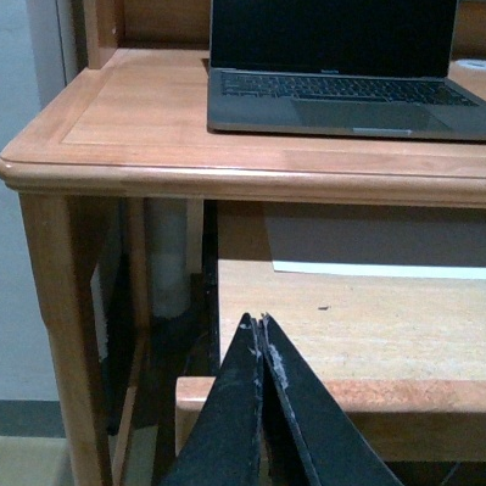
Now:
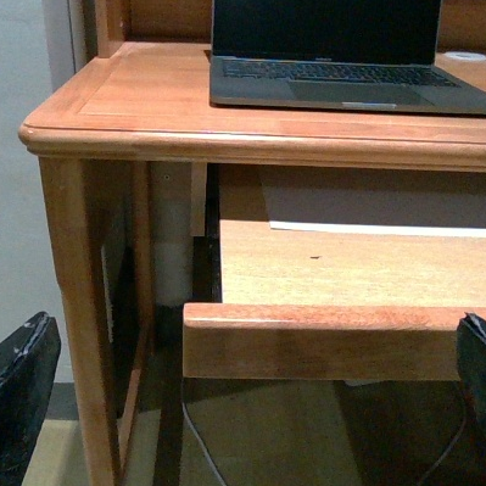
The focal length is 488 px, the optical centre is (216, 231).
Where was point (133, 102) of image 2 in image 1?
[123, 127]
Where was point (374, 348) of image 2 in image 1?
[393, 430]
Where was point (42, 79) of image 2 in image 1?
[28, 92]
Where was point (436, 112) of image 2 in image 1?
[455, 138]
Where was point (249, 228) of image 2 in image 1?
[249, 270]
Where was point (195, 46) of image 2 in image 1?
[193, 54]
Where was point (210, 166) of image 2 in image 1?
[207, 201]
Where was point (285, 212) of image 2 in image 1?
[290, 250]
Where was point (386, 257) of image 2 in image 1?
[402, 306]
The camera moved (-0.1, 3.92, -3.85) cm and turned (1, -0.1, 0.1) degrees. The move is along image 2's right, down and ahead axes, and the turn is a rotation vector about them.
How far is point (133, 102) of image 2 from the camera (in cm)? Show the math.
Same point in image 1: (123, 127)
Lens distortion: small
Without the rotation = (123, 127) rotated by (-1, 0.1, -0.1) degrees = (124, 136)
Parallax in y = 136 - 102 = 34 px
Pixels from centre = 136 - 231 = -95 px
Depth = (focal length × move down - pixels from centre × move ahead) / parallax = (488 × 3.92 - (-95) × (-3.85)) / 34 = (1912.96 - 365.75) / 34 = 1547.21 / 34 = 45.5 cm
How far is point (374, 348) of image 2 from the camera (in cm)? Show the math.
Same point in image 1: (393, 430)
Lens distortion: small
Without the rotation = (393, 430) rotated by (-1, 0.1, -0.1) degrees = (396, 440)
Parallax in y = 440 - 348 = 92 px
Pixels from centre = 440 - 231 = 209 px
Depth = (focal length × move down - pixels from centre × move ahead) / parallax = (488 × 3.92 - 209 × (-3.85)) / 92 = (1912.96 - (-804.65)) / 92 = 2717.61 / 92 = 29.5 cm
